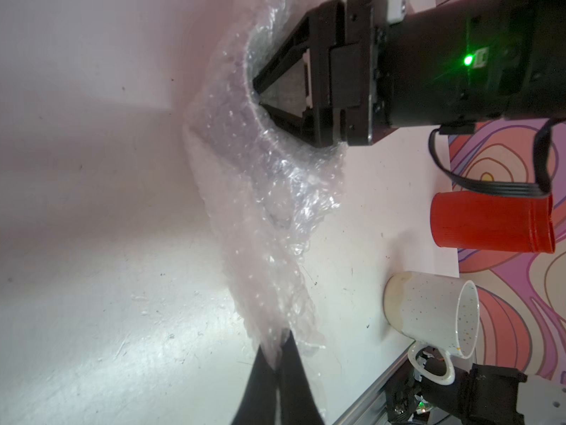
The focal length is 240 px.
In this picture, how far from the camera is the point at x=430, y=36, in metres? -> From where the picture was taken, the point at x=430, y=36 is about 0.118 m away.
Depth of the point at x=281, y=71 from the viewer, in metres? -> The point at x=281, y=71 has a depth from the camera of 0.148 m.
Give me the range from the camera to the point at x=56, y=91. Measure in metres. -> Measured from the camera, the point at x=56, y=91 is 0.133 m away.
